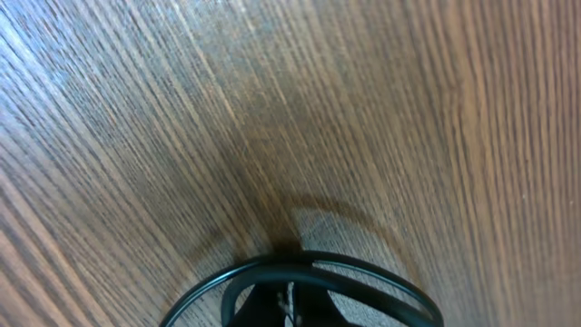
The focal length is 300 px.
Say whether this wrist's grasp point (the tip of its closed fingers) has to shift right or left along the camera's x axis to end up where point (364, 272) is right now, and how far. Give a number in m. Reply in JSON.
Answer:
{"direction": "right", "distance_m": 0.026}

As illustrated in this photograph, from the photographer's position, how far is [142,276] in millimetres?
92

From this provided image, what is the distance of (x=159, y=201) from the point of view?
0.282ft

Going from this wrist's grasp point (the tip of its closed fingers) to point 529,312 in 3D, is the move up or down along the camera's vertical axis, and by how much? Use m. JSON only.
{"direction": "down", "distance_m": 0.027}

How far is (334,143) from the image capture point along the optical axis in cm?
8.8

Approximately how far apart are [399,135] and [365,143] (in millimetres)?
11

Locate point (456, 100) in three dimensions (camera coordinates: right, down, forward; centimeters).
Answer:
(5.1, -2.0, 8.9)

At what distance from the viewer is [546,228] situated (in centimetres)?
10.9

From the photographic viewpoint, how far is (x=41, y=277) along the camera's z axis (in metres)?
0.088

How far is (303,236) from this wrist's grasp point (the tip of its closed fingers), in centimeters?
1.2

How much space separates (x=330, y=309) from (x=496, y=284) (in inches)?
3.58

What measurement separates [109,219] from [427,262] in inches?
4.17

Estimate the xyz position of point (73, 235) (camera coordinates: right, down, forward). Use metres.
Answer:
(-0.064, 0.021, 0.085)

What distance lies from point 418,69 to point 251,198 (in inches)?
2.45

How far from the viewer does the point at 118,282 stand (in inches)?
3.60

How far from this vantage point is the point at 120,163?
81 millimetres

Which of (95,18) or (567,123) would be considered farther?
(567,123)

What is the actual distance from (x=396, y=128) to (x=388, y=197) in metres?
0.023

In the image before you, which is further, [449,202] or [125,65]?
[449,202]

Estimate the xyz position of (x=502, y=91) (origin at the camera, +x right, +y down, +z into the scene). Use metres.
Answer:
(0.066, -0.023, 0.091)

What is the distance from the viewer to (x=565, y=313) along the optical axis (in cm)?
12.4

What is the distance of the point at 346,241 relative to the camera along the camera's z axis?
3.87 inches

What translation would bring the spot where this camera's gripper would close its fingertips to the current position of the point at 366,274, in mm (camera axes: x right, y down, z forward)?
(27, 5, 7)

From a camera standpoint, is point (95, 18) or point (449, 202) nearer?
point (95, 18)

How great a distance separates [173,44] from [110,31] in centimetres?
1.5
